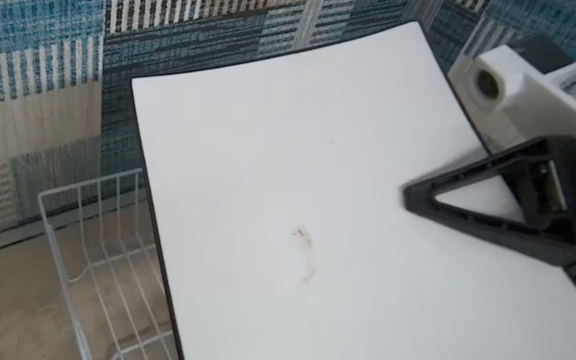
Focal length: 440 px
Estimate how far from the lens the spot at pixel <106, 315> is.
A. 76.4 cm
B. 113.6 cm
C. 51.4 cm
C.

How far is the spot at pixel <106, 315> from the spot at pixel <420, 2>?
A. 217.7 cm
B. 386.1 cm
C. 122.7 cm
D. 69.2 cm
D.

Please report the distance between the lens and the spot at pixel <204, 234>.
A. 52.1 cm
B. 27.4 cm
B.

Tell me how far it is between the spot at pixel <275, 52> and the spot at pixel <200, 115>.
A. 43.1 cm
B. 24.7 cm
A.

What is the depth value of the spot at pixel <557, 159>?
A. 18.9 cm
B. 50.3 cm
C. 30.8 cm
D. 82.0 cm
C.

